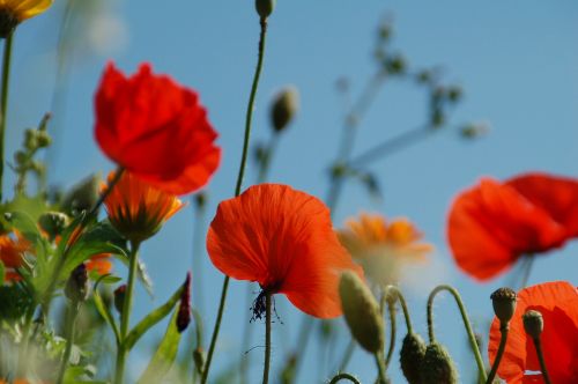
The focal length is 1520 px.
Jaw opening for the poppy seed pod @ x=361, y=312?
1.2 centimetres
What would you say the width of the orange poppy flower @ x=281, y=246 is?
5.7 centimetres
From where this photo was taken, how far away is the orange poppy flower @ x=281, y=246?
60.6 centimetres
